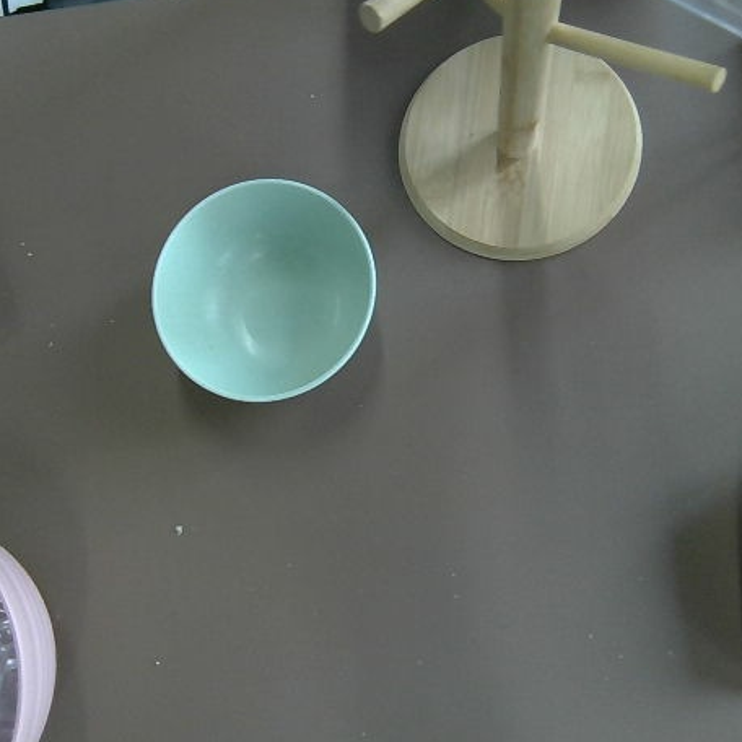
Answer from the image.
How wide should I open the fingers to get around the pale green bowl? 133mm
